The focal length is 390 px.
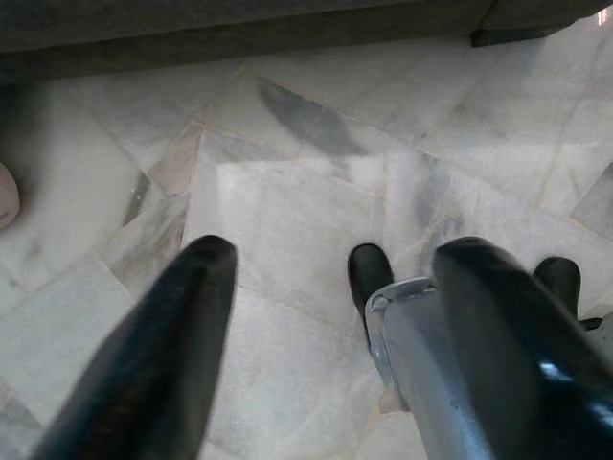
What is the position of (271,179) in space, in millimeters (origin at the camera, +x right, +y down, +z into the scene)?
(-64, -78, 654)

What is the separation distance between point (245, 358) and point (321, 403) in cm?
14.6

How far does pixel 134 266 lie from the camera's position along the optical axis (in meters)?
0.678

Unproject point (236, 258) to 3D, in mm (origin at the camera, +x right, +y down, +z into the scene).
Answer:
(-19, 8, 99)

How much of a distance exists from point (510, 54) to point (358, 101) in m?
0.253

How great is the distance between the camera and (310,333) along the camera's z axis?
0.644 metres

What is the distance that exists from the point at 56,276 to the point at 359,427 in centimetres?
59.0

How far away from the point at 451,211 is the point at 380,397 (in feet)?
1.060

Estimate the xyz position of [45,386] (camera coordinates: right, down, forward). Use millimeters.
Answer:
(-474, 288, 696)

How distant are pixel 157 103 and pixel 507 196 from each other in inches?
23.84

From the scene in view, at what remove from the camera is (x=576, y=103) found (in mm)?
619

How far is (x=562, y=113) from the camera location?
2.034ft

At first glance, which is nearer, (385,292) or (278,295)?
(385,292)

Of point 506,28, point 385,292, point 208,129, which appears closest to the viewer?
point 385,292

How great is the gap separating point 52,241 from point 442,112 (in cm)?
71.1

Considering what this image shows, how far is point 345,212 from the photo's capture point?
64.2 cm

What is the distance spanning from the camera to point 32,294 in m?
0.700

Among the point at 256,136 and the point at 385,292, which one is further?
the point at 256,136

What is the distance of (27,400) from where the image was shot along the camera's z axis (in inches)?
27.59

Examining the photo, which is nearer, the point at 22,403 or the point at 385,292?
the point at 385,292

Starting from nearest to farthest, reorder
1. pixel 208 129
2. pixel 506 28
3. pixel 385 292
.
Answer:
1. pixel 385 292
2. pixel 506 28
3. pixel 208 129

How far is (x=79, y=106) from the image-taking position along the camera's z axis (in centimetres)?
70.8

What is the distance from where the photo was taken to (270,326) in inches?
25.64
